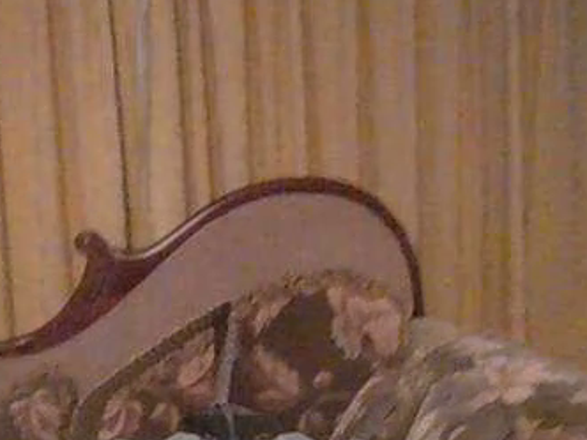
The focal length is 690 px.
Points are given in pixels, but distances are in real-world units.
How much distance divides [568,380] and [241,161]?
132.1cm

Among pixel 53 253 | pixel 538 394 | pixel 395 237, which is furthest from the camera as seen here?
pixel 53 253

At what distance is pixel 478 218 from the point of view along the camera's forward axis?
2397 mm

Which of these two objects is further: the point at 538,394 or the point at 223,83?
the point at 223,83

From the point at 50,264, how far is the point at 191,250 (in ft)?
2.298

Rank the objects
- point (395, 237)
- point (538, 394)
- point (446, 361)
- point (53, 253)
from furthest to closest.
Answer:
1. point (53, 253)
2. point (395, 237)
3. point (446, 361)
4. point (538, 394)

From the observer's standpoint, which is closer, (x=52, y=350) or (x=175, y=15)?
(x=52, y=350)

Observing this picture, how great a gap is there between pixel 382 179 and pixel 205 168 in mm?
579

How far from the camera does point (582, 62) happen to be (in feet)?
8.049

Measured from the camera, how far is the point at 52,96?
2.093 metres

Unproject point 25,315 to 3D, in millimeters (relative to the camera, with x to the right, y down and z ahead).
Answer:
(-857, 305, 2110)

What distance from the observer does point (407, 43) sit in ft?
7.665

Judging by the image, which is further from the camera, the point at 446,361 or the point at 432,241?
the point at 432,241

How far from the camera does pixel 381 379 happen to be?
126.4 centimetres

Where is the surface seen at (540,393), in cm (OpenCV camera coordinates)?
(37.4, 26.8, 110.5)

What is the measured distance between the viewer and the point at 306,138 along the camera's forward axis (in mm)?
2279

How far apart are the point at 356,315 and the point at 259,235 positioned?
0.337 m

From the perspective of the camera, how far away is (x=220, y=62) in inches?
86.78

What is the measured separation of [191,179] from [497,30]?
3.634 ft

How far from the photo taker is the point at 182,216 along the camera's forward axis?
7.080 ft

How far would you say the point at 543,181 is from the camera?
2430 mm

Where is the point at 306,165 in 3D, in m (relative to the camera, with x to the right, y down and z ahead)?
(0.036, -0.175, 2.278)

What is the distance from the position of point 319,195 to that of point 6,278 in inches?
41.66
